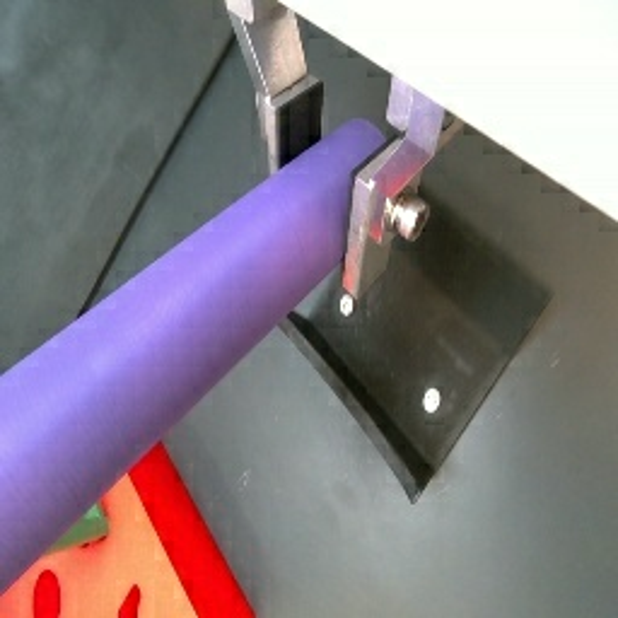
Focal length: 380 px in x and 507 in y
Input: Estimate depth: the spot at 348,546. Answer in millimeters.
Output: ~260 mm
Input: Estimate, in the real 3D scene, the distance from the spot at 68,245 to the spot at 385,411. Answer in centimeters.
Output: ~33.4 cm
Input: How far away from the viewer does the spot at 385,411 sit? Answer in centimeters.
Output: ~25.5 cm
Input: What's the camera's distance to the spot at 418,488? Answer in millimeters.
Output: ~179 mm
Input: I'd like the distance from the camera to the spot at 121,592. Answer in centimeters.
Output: ~27.2 cm
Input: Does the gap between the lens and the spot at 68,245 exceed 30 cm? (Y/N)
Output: Y
